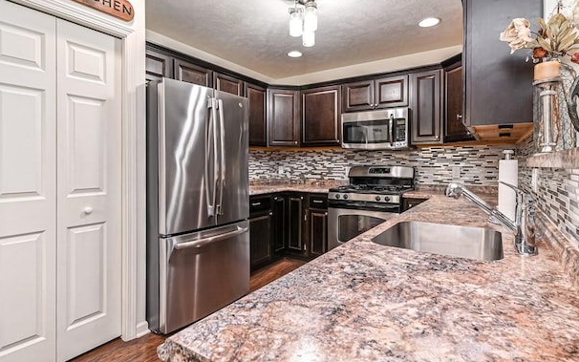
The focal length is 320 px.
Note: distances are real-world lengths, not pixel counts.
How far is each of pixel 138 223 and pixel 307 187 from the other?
87.7 inches

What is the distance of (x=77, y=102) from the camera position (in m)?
1.90

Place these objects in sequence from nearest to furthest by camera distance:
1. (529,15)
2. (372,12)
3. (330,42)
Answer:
(529,15) < (372,12) < (330,42)

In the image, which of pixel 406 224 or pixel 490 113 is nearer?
pixel 490 113

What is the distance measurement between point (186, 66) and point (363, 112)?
6.23ft

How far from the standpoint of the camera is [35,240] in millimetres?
1752

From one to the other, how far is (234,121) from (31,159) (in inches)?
51.8

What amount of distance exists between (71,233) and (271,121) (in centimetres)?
256

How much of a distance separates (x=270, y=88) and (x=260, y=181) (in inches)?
48.0

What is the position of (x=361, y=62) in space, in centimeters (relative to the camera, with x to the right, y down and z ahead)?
(87, -143, 387)

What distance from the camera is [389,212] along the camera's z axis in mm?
3154

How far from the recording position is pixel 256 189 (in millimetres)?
3606

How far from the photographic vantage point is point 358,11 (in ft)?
8.43

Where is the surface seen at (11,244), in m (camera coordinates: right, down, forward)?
(-1.42, 0.33, 1.67)

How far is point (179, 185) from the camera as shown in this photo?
85.2 inches

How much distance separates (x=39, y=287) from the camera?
5.81 ft

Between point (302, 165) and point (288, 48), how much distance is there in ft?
5.41

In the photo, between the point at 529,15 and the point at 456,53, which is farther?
the point at 456,53

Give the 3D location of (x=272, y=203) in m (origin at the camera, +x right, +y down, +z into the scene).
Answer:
(-0.18, 0.25, 3.57)

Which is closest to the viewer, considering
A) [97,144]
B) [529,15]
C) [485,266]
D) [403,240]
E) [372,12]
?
[485,266]

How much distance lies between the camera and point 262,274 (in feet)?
11.1

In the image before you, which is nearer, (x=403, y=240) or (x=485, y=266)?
(x=485, y=266)

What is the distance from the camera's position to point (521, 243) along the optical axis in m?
1.05
